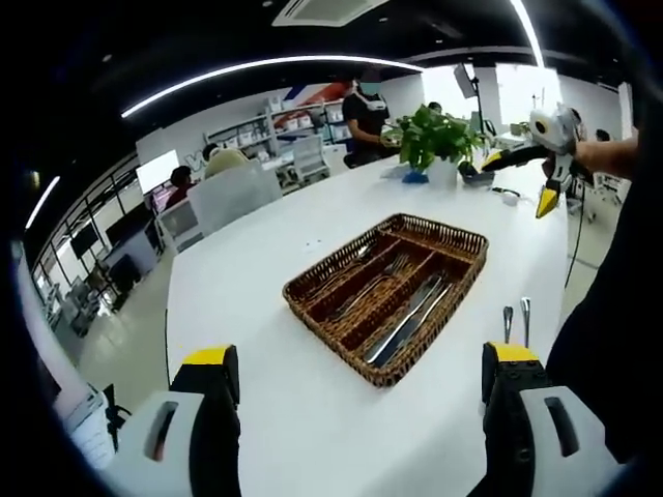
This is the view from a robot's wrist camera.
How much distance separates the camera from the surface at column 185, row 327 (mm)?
400
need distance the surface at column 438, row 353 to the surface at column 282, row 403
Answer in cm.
23.7
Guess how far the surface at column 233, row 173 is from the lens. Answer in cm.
96.5
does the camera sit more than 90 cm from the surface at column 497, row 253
no
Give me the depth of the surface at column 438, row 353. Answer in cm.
27.6
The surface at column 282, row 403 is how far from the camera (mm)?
249
